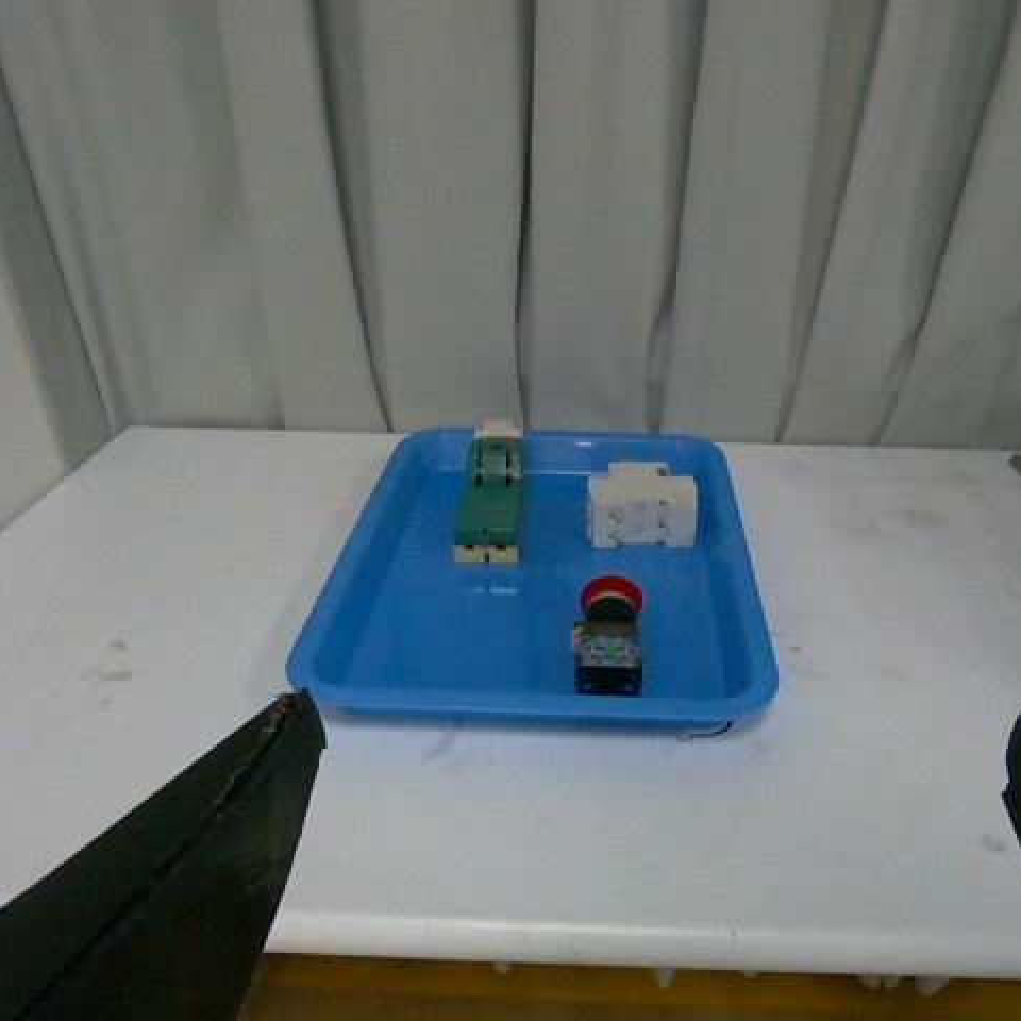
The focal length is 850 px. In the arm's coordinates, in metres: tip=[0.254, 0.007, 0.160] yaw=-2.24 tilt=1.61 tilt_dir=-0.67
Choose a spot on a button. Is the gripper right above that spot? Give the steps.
Button: at (611, 630)
Spot straight below the gripper: below the picture
Error right in the picture ≈ 0.018 m
Error up in the picture ≈ 0.315 m
Picture right, in the arm's axes = (cos(yaw), sin(yaw)) = (cos(-2.24), sin(-2.24)) = (-0.620, -0.784)
Picture up, in the arm's axes = (-sin(yaw), cos(yaw)) = (0.784, -0.620)
Move = error right · picture right + error up · picture up = 0.018 · (-0.620, -0.784) + 0.315 · (0.784, -0.620) = (0.236, -0.209) m
New position = tip + move = (0.254, 0.007) + (0.236, -0.209) = (0.490, -0.202) m
Length of the move = √(0.236² + (-0.209)²) = 0.315 m
Lined up (within 0.02 m)? 0.315 ≥ 0.02, so no
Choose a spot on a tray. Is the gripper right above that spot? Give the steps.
Tray: at (428, 617)
Spot straight below the gripper: below the picture
Error right in the picture ≈ -0.094 m
Error up in the picture ≈ 0.368 m
Picture right, in the arm's axes = (cos(yaw), sin(yaw)) = (cos(-2.24), sin(-2.24)) = (-0.620, -0.784)
Picture up, in the arm's axes = (-sin(yaw), cos(yaw)) = (0.784, -0.620)
Move = error right · picture right + error up · picture up = -0.094 · (-0.620, -0.784) + 0.368 · (0.784, -0.620) = (0.347, -0.154) m
New position = tip + move = (0.254, 0.007) + (0.347, -0.154) = (0.601, -0.147) m
Length of the move = √(0.347² + (-0.154)²) = 0.380 m
Lined up (within 0.02 m)? 0.380 ≥ 0.02, so no
